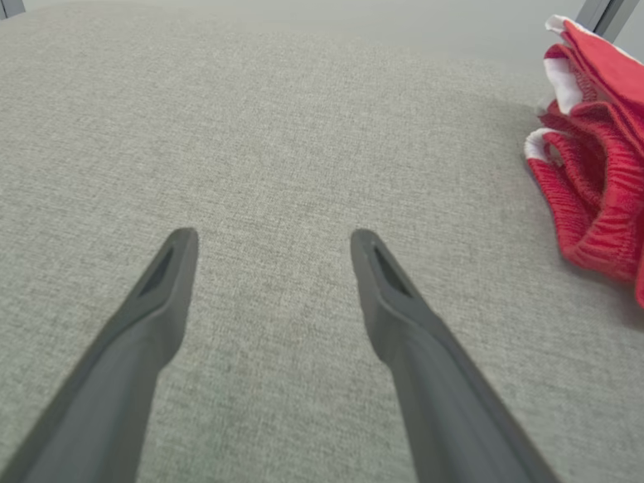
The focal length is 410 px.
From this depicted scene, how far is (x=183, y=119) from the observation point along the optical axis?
0.22 meters

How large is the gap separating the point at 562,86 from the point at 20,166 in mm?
274

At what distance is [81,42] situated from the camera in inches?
11.55

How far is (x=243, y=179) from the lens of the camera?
195 mm

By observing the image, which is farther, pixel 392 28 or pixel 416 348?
pixel 392 28

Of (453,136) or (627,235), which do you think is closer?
(627,235)

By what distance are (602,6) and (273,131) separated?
0.60m

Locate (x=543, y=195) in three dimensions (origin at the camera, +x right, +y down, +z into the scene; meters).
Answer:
(0.112, -0.024, 0.213)

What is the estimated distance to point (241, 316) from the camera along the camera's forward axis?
14.8 centimetres

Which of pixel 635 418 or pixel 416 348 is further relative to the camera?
pixel 635 418

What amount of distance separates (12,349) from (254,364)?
0.270 feet

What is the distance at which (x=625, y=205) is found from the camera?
6.16 inches

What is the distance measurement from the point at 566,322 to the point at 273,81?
215mm

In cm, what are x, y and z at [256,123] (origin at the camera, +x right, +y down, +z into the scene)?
(-3.8, -6.8, 22.9)

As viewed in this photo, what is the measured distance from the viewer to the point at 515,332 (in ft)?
0.52

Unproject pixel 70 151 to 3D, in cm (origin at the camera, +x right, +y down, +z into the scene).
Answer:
(-13.0, -4.6, 19.6)

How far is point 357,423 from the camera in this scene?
0.429ft

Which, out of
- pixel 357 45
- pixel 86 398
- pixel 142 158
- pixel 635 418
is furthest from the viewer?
pixel 357 45

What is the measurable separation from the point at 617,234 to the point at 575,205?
38 mm

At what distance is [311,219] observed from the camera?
0.596 feet

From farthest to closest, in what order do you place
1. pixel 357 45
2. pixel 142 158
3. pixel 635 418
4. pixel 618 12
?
pixel 618 12, pixel 357 45, pixel 142 158, pixel 635 418

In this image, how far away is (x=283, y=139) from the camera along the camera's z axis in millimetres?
221

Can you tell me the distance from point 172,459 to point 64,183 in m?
0.13
